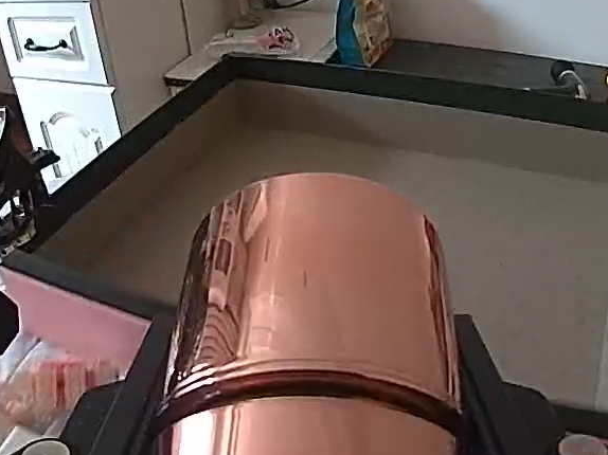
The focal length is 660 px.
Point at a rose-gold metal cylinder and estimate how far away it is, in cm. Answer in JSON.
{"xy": [310, 406], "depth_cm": 7.8}
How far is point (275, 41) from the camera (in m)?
1.286
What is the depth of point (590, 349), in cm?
27.2
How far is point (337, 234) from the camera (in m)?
0.102
